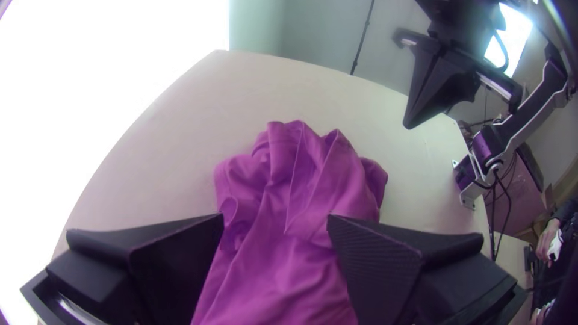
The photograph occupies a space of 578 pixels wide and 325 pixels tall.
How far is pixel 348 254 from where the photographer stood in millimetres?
87

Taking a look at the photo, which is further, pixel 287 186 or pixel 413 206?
pixel 413 206

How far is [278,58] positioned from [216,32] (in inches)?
15.87

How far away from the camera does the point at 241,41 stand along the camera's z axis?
2.999 feet

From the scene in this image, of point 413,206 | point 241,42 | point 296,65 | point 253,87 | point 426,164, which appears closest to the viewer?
point 413,206

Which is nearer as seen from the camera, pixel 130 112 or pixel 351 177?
pixel 351 177

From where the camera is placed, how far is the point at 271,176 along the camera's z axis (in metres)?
0.232

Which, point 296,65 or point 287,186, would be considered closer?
point 287,186

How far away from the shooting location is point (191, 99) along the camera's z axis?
0.364 metres

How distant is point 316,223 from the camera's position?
7.39 inches

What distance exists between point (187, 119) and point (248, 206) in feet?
0.702

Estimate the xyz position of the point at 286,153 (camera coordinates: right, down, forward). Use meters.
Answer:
(0.014, -0.015, 0.235)

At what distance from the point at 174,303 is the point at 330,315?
0.147m

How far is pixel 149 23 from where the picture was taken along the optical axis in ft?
1.203

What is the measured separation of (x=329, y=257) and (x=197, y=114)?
0.305m

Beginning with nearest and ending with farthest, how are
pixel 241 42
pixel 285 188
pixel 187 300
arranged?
pixel 187 300 < pixel 285 188 < pixel 241 42

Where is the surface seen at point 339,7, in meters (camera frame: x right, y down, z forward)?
(0.482, -1.176, 1.145)

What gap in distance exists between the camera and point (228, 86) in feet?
1.292

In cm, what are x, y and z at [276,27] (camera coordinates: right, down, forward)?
(1.1, -104.5, 130.7)

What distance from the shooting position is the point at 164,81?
1.681 ft

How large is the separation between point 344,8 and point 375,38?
1.070 feet

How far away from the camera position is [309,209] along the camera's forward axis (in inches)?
7.67

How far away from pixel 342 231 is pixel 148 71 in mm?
592
